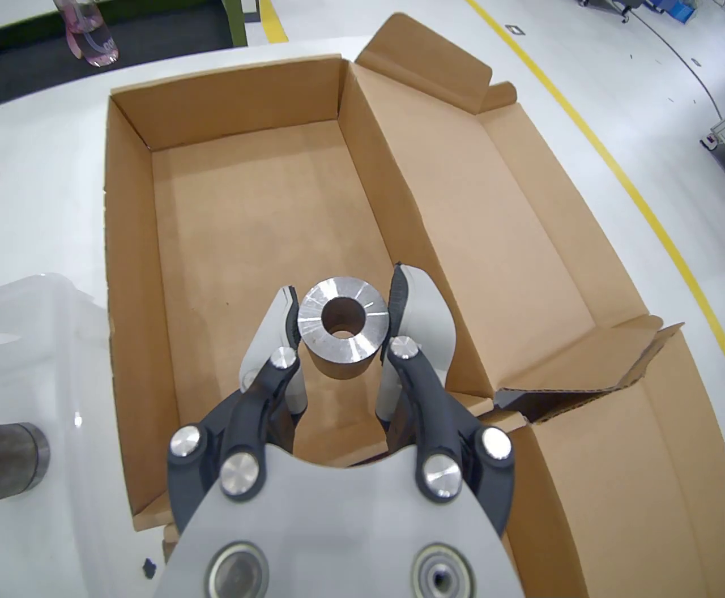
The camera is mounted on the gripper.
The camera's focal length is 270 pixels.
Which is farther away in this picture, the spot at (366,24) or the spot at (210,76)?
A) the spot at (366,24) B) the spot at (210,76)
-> A
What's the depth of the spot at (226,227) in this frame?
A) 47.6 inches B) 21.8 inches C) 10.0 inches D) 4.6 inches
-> C
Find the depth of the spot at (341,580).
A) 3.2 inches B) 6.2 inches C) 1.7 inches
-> C
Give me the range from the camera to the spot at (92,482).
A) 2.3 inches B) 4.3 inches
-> B
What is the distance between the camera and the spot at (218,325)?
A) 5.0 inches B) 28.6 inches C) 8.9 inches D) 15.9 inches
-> C
